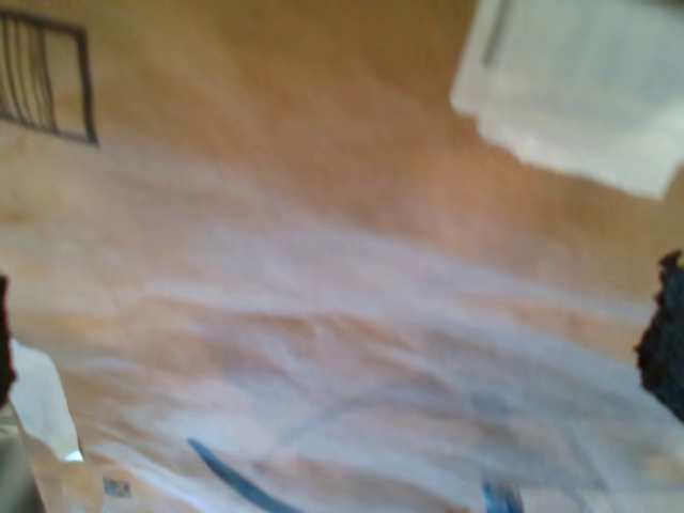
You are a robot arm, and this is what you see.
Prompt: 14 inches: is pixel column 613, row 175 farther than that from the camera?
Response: No.

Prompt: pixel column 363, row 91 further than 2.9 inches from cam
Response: Yes.

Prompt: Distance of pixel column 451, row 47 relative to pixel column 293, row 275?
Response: I get 4.1 inches.

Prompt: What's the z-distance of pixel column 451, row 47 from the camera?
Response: I'd say 6.0 inches.

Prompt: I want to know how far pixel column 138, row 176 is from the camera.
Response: Around 8.1 inches.

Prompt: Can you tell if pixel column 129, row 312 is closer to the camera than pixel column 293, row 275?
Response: No.

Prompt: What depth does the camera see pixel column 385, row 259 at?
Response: Somewhere near 8.2 inches.

